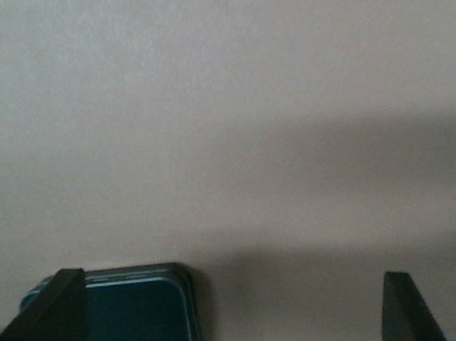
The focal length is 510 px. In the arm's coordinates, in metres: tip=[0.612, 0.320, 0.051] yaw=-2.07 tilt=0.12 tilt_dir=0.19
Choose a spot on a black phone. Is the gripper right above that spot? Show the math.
Black phone: pixel (132, 340)
Where the gripper would land: (256, 235)
Offset right in the picture ~ -0.051 m
Offset up in the picture ~ -0.042 m
Picture right, in the arm's axes = (cos(yaw), sin(yaw)) = (cos(-2.07), sin(-2.07)) = (-0.479, -0.878)
Picture up, in the arm's axes = (-sin(yaw), cos(yaw)) = (0.878, -0.479)
Move = offset right * picture right + offset up * picture up = -0.051 * (-0.479, -0.878) + (-0.042) * (0.878, -0.479) = (-0.012, 0.065) m
Goal = tip + move = (0.612, 0.320) + (-0.012, 0.065) = (0.600, 0.385) m
Distance to move = sqrt((-0.012)**2 + 0.065**2) = 0.066 m
Lined up (within 0.02 m)? 0.066 >= 0.02, so no
